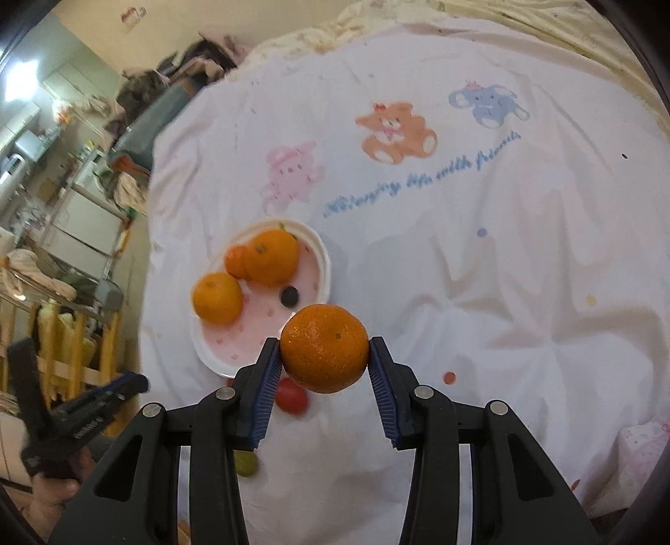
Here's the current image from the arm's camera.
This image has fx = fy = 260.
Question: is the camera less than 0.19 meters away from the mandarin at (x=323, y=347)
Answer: Yes

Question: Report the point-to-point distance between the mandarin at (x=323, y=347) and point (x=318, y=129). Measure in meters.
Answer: About 0.386 meters

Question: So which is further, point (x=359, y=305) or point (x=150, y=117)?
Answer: Point (x=150, y=117)

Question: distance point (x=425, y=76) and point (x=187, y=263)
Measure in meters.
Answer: About 0.514 meters

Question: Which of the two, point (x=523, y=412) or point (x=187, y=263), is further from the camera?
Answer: Point (x=187, y=263)

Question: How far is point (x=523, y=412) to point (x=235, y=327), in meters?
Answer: About 0.310 meters

